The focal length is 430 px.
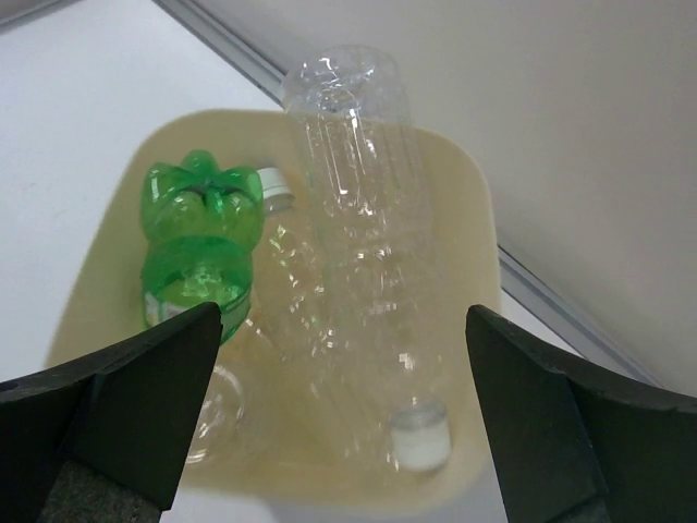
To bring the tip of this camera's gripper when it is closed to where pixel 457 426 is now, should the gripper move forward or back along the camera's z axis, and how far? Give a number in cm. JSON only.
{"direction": "forward", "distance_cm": 5.8}

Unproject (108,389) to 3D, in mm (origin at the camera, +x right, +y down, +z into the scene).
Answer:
(-49, 26, 83)

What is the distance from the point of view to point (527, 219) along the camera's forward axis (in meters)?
0.469

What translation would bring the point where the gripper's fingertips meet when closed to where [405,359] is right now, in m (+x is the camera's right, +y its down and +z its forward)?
(0.032, 0.036, 0.086)

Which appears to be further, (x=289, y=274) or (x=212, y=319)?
(x=289, y=274)

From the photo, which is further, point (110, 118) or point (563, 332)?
point (110, 118)

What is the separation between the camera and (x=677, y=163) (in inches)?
12.25

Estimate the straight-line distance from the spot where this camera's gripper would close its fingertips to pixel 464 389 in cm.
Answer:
10.2

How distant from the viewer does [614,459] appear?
0.207 ft

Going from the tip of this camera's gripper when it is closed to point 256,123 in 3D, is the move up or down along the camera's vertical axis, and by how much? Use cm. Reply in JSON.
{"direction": "up", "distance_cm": 10.0}

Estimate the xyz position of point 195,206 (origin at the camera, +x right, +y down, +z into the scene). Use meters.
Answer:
(-0.076, -0.024, 0.199)

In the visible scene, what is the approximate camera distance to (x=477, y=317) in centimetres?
13.6

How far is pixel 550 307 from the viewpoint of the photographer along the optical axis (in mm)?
489

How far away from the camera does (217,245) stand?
212 millimetres

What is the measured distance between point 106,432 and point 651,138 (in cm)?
37.5

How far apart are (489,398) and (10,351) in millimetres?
519

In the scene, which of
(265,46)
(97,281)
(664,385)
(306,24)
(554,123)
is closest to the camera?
(97,281)

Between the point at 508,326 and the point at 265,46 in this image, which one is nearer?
the point at 508,326

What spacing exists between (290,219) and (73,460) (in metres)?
0.225

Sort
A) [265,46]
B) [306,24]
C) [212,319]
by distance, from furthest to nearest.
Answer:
[265,46] > [306,24] > [212,319]

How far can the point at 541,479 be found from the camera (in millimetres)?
88

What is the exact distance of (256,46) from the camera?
26.23 inches

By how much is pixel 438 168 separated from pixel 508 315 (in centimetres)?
28.0

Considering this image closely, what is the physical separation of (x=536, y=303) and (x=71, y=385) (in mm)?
489

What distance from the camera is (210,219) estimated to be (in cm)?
20.3

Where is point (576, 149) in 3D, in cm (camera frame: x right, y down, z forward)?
(19.0, -9.4, 36.8)

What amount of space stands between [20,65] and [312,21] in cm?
46.4
